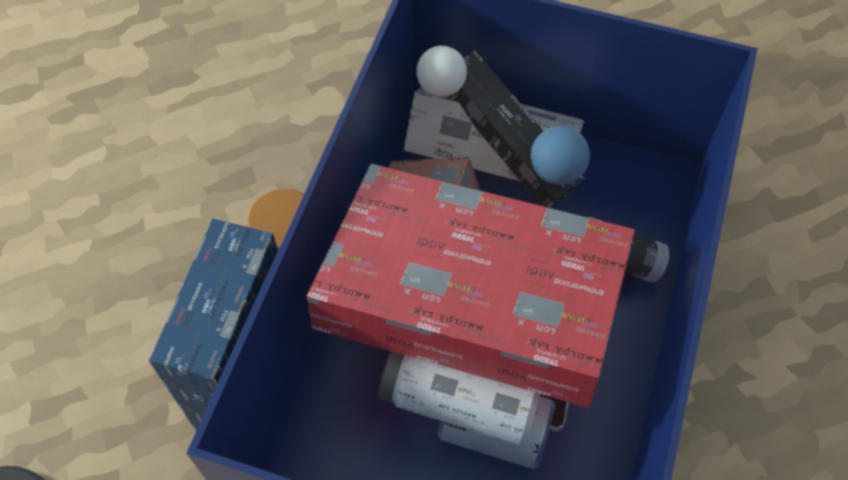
Could you figure out which of the jar at <459, 398> and the ball at <441, 71> is farther away? Answer in a sentence.
Comparing how far the jar at <459, 398> and the ball at <441, 71> are from the camera, the farther is the ball.
I'd like to know the width of the ball at <441, 71>. Report lengths in cm. Answer in a sentence.
To fit around the ball at <441, 71>, the fingers should spread 5.3 cm.
width of the jar at <459, 398>? Report lengths in cm. Answer in a sentence.
The width across the jar at <459, 398> works out to 5.3 cm.
What's the physical length of the jar at <459, 398>? Report lengths in cm. Answer in a sentence.
From one end to the other, the jar at <459, 398> is roughly 15.1 cm.
